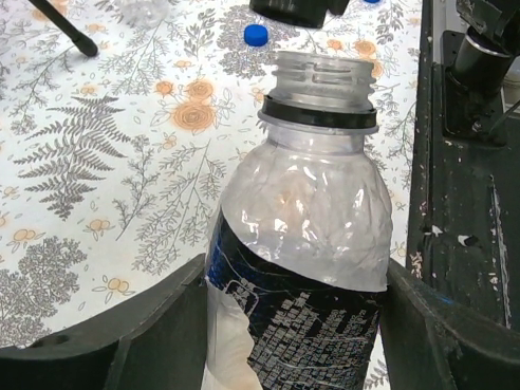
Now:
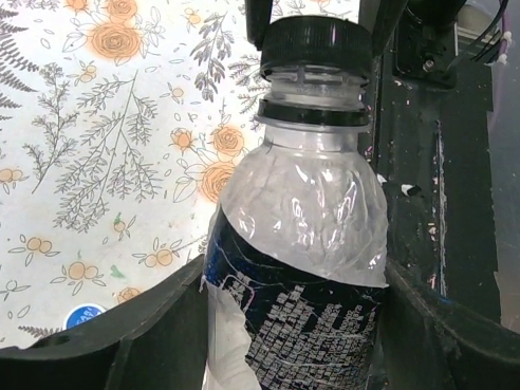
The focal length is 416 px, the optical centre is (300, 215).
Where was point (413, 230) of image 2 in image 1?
[473, 280]
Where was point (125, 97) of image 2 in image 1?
[199, 160]
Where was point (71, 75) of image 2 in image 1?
[155, 144]
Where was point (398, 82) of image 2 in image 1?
[449, 142]
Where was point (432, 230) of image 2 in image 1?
[494, 280]
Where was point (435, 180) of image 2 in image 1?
[493, 231]
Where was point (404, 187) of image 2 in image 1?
[460, 238]
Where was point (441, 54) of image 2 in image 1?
[489, 115]
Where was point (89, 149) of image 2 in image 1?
[166, 203]
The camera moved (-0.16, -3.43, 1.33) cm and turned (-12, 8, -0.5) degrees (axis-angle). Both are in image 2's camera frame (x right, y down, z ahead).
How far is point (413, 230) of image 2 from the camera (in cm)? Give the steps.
In image 1: (473, 280)
Lens distortion: small
Corrected for the turn = (473, 280) rotated by (12, -8, 0.5) degrees = (406, 192)
Disparity in y = 192 - 230 = -38 px
Pixels from centre = 192 - 215 = -23 px
Depth = (focal length × move down - pixels from centre × move ahead) / disparity = (416 × (-3.43) - (-23) × 1.33) / (-38) = (-1426.88 - (-30.59)) / (-38) = -1396.29 / (-38) = 36.7 cm
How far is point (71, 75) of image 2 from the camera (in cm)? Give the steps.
In image 1: (155, 144)
Lens distortion: small
Corrected for the turn = (155, 144) rotated by (12, -8, 0.5) degrees = (75, 40)
Disparity in y = 40 - 75 = -35 px
Pixels from centre = 40 - 215 = -175 px
Depth = (focal length × move down - pixels from centre × move ahead) / disparity = (416 × (-3.43) - (-175) × 1.33) / (-35) = (-1426.88 - (-232.75)) / (-35) = -1194.13 / (-35) = 34.1 cm
